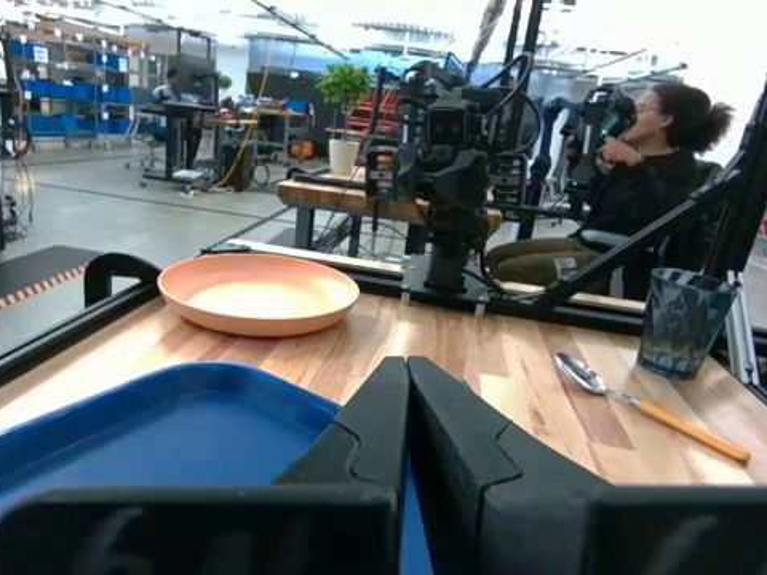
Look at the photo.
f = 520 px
Report the tray located at 205,424's offset above or below the gripper's aim line in the end effector's frame. A rough figure will do. Tell me briefly. -> Target offset 0.19 m down.
The tray located at 205,424 — how far ahead of the fingertips along the approach axis? A rough figure will do. Tell me briefly. -> That'd be 0.26 m.
Looking at the image, how far left or right of the fingertips is the tray located at 205,424? A rough figure will do. Tell me briefly. -> From here, 0.14 m to the left.
